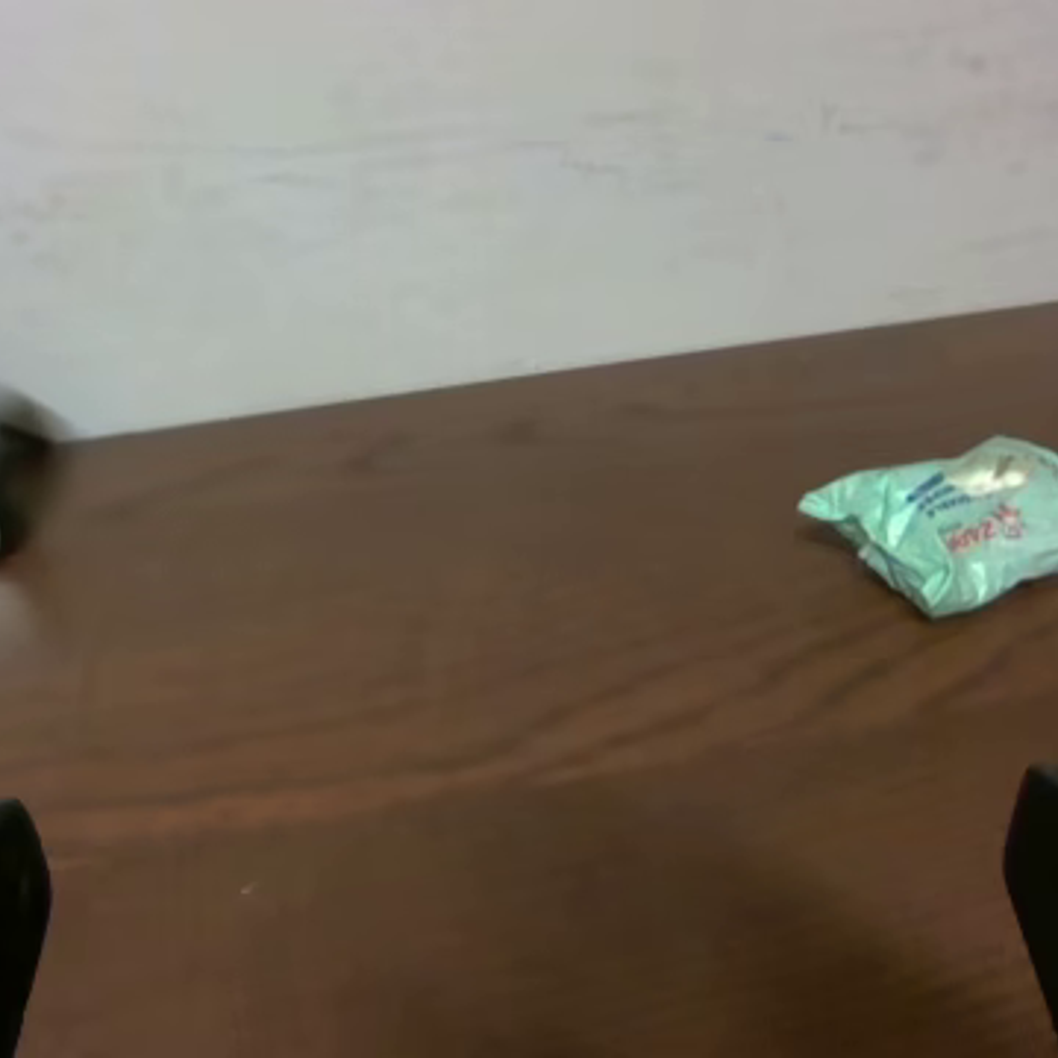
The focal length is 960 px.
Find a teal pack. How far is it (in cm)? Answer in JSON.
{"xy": [971, 524], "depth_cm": 38.8}
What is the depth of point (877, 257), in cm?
62.1
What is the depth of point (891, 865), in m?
0.28
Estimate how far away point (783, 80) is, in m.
0.55
